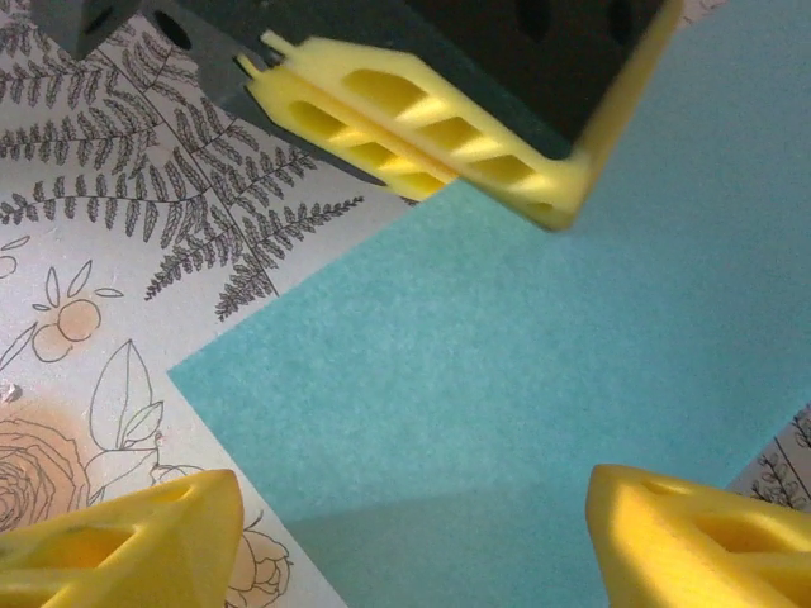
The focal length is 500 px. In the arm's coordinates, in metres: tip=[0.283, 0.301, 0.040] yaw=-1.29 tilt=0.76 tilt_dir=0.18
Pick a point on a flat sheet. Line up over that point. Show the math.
Flat sheet: at (482, 367)
Where the gripper would land: (414, 491)
Offset right in the picture ≈ 0.014 m
Offset up in the picture ≈ 0.023 m
Picture right, in the arm's axes = (cos(yaw), sin(yaw)) = (cos(-1.29), sin(-1.29)) = (0.277, -0.961)
Picture up, in the arm's axes = (-sin(yaw), cos(yaw)) = (0.961, 0.277)
Move = offset right × picture right + offset up × picture up = 0.014 × (0.277, -0.961) + 0.023 × (0.961, 0.277) = (0.026, -0.007) m
Goal = tip + move = (0.283, 0.301) + (0.026, -0.007) = (0.309, 0.294) m
Distance to move = √(0.026² + (-0.007)²) = 0.027 m
Lined up to begin with (within 0.02 m)? 0.027 ≥ 0.02, so no
